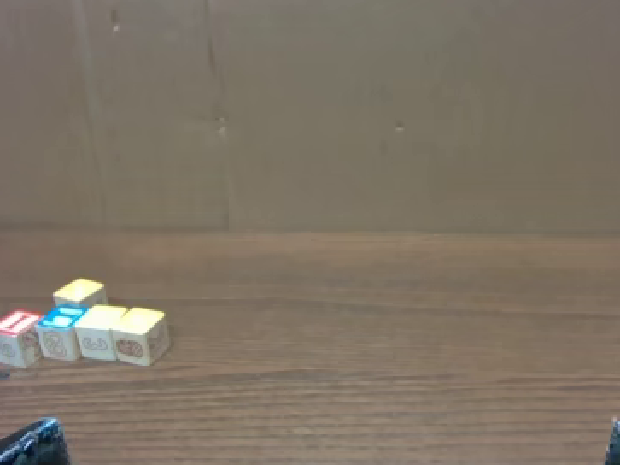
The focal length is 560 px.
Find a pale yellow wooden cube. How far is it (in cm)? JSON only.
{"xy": [142, 341], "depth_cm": 41.0}
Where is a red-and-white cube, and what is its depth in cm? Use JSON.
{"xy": [14, 337], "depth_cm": 41.1}
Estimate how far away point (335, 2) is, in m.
0.538
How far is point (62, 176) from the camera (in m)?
0.645
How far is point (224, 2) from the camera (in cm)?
54.6
